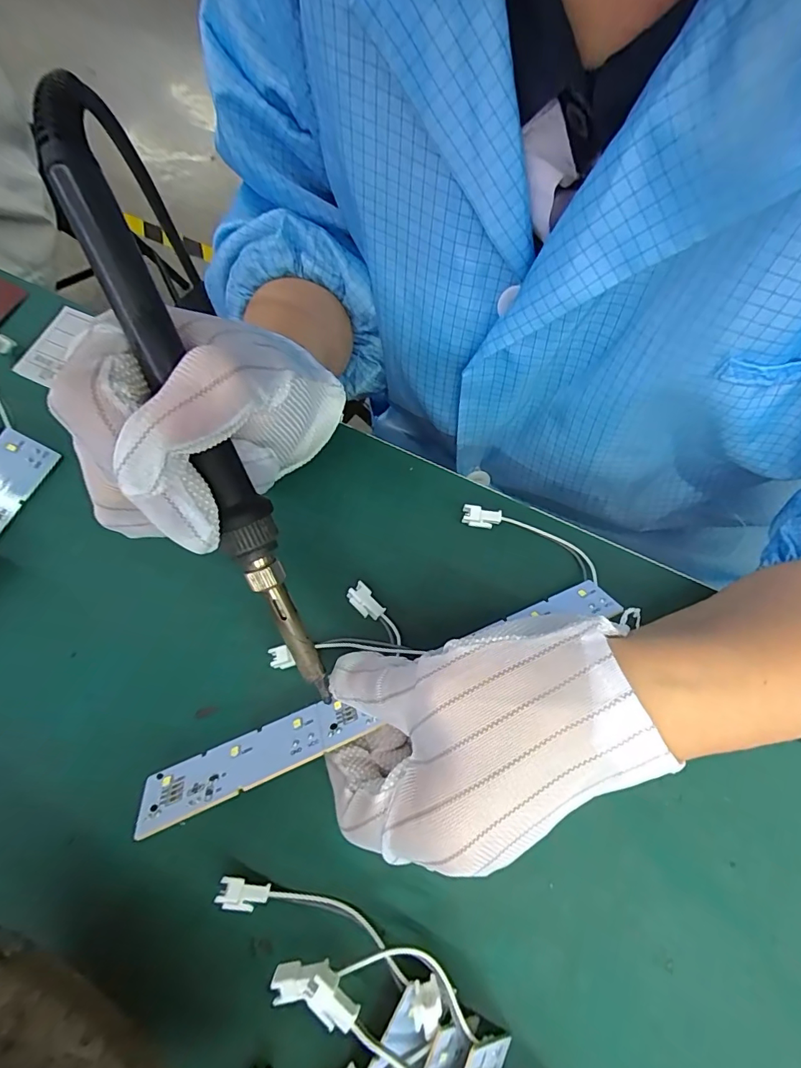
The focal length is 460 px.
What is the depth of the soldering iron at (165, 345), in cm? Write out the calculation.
Edge pixels: (34, 90), (328, 690)
True span across the line of sight ≈ 21.6 cm
Span in pixels = √((328 - 34)² + (690 - 90)²) = 668 px
Depth = focal length × true span / span in pixels = 460 × 21.6 / 668 = 14.9 cm
